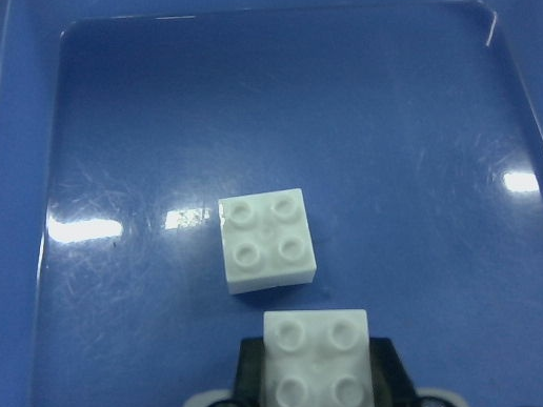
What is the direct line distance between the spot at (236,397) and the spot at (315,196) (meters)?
0.100 m
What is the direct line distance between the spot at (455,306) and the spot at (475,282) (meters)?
0.013 m
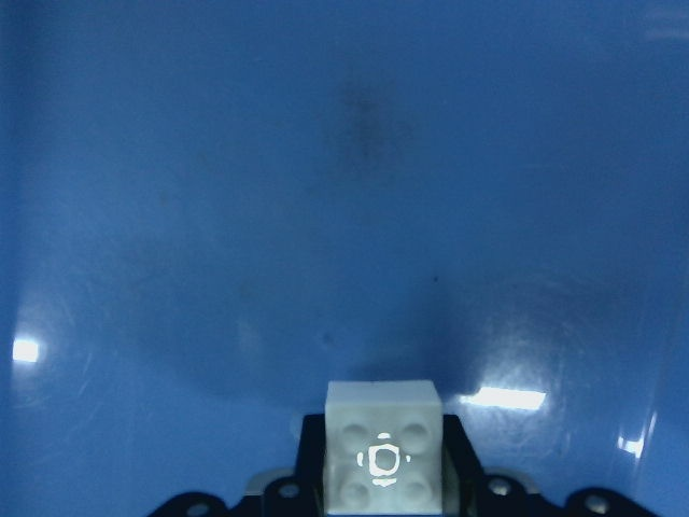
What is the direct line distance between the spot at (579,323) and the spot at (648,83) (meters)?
0.073 m
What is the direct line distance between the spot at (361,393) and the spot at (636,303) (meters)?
0.089 m
